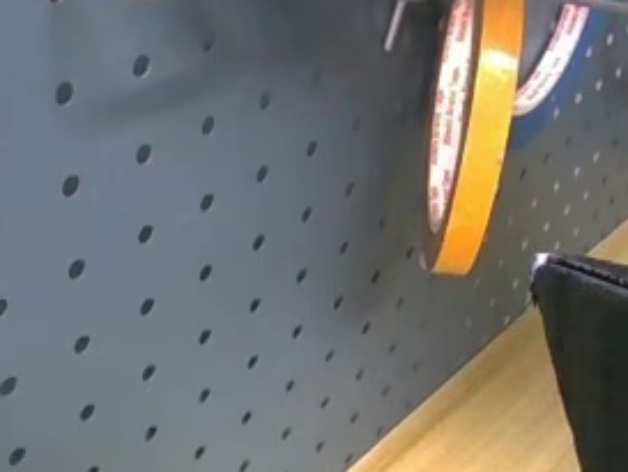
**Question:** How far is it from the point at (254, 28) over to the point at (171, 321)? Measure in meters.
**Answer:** Around 0.093 meters.

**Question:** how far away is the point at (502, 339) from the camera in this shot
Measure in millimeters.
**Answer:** Around 492 millimeters.

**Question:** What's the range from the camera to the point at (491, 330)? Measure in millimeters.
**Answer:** Around 492 millimeters.

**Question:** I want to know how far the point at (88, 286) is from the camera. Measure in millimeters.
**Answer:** Around 245 millimeters.

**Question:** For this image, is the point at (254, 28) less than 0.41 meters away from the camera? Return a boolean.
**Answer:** True

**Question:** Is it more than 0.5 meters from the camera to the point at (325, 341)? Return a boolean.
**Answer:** False

